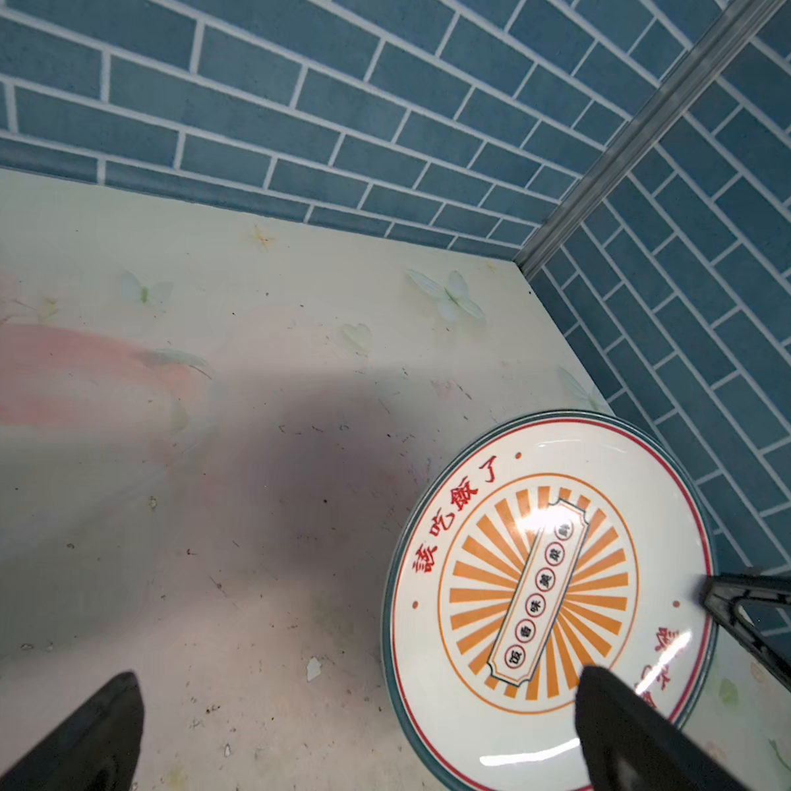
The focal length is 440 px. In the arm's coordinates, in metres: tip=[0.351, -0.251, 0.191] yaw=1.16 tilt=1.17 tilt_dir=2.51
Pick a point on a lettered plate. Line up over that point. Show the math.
Lettered plate: pixel (552, 561)
Spot straight below the gripper: (183, 750)
Error right in the image ≈ 0.126 m
Error up in the image ≈ 0.063 m
Image right, in the arm's axes = (cos(yaw), sin(yaw)) = (cos(1.16), sin(1.16)) = (0.399, 0.917)
Image up, in the arm's axes = (-sin(yaw), cos(yaw)) = (-0.917, 0.399)
Move = error right × image right + error up × image up = 0.126 × (0.399, 0.917) + 0.063 × (-0.917, 0.399) = (-0.007, 0.141) m
New position = tip + move = (0.351, -0.251) + (-0.007, 0.141) = (0.344, -0.110) m
Distance to move = √((-0.007)² + 0.141²) = 0.141 m
Lined up already (within 0.02 m)? 0.141 ≥ 0.02, so no
